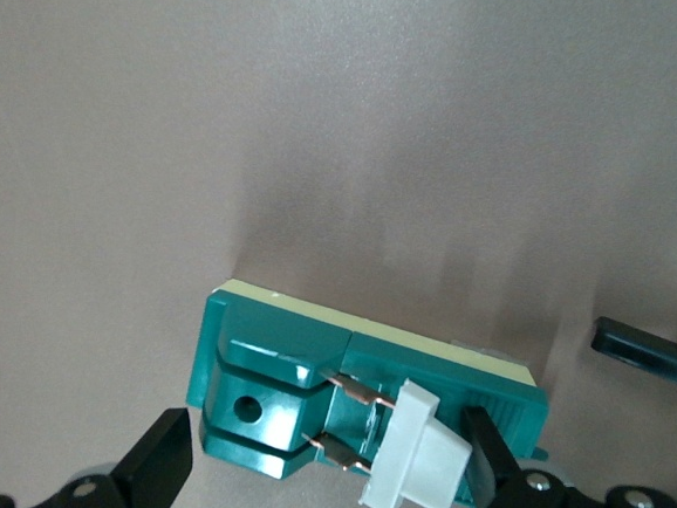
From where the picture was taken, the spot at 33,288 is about 0.195 metres away.
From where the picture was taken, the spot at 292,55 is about 0.160 metres away.
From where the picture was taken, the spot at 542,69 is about 0.147 metres away.
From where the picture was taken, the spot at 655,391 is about 0.160 metres away.
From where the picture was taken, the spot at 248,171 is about 0.170 metres away.
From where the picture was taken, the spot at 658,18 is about 0.139 metres away.
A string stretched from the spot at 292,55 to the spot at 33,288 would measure 0.145 metres.
